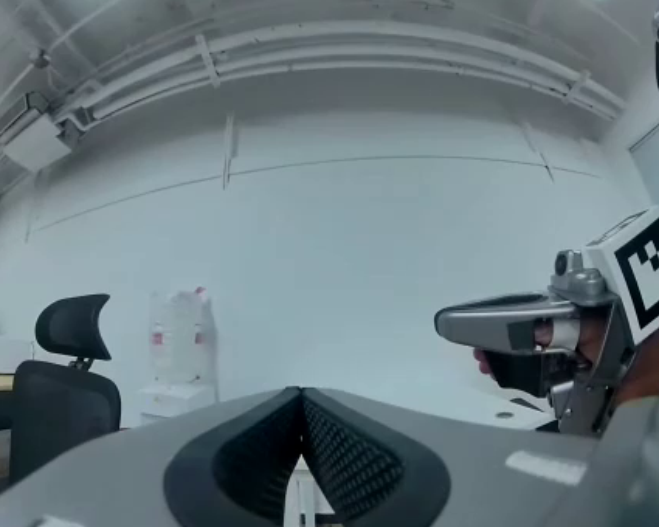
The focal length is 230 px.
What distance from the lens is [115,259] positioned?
1.247 m

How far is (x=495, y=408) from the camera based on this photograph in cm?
68.6

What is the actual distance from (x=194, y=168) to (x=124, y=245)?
0.749 meters

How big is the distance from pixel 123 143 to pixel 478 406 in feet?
10.190

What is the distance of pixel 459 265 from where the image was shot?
1.256m

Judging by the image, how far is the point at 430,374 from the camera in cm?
109.5

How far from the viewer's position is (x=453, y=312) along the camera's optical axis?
167 millimetres

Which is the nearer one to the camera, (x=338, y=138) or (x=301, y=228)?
(x=301, y=228)

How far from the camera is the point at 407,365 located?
110.8 centimetres

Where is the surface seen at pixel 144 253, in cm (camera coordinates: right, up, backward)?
(-120.2, 8.5, -125.9)

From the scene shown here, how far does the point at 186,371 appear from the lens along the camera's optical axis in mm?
916

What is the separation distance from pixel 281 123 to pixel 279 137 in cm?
14.8

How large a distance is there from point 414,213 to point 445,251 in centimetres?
28.1

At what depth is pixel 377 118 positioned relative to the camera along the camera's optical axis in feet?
5.114

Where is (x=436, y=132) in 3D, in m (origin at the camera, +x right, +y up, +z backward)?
(0.778, 0.937, -1.527)

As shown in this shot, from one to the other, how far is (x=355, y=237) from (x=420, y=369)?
774 mm

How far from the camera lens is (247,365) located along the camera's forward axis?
1089mm

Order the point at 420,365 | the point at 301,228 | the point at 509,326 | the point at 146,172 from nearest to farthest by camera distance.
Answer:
the point at 509,326 < the point at 420,365 < the point at 301,228 < the point at 146,172

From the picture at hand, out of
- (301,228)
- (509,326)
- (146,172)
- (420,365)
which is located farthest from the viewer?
(146,172)

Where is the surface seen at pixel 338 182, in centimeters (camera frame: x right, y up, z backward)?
(6.2, 49.3, -139.1)

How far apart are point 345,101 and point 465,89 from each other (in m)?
1.158

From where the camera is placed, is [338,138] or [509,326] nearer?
[509,326]

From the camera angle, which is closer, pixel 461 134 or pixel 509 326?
pixel 509 326
